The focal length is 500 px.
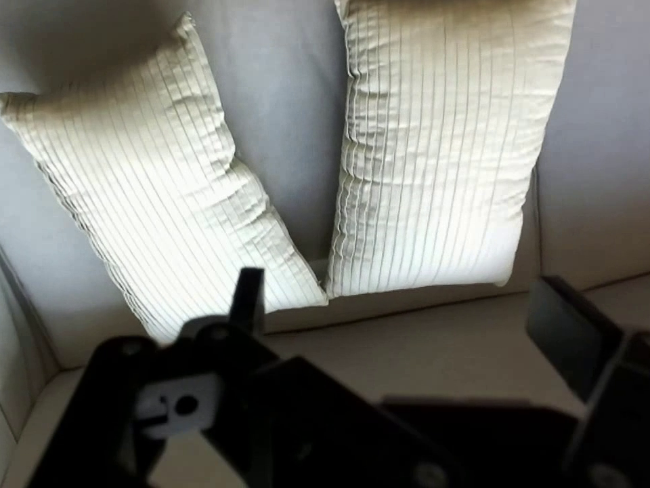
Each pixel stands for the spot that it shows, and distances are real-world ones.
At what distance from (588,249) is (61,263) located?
2.785 ft

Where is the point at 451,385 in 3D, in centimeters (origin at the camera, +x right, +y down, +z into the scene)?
(17.6, 19.8, 70.3)

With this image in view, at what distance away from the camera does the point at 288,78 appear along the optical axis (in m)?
0.699

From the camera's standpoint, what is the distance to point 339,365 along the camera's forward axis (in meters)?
0.762

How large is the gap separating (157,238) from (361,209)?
0.917ft

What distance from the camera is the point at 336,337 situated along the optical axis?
2.662ft

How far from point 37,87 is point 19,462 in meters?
0.564

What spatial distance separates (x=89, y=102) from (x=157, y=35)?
0.160 metres

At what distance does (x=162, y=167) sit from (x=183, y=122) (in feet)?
0.197

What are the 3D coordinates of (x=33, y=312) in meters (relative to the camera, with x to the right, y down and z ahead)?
(-0.494, 0.117, 0.814)

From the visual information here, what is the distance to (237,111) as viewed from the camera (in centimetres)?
70.6

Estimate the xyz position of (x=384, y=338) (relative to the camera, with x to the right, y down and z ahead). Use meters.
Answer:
(0.094, 0.150, 0.796)

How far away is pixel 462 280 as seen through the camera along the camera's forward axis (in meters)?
0.740

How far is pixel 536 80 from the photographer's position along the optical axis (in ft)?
2.084

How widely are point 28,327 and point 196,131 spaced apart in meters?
0.490

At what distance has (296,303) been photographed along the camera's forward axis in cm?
73.3

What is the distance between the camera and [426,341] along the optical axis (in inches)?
30.72

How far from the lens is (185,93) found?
58.6cm
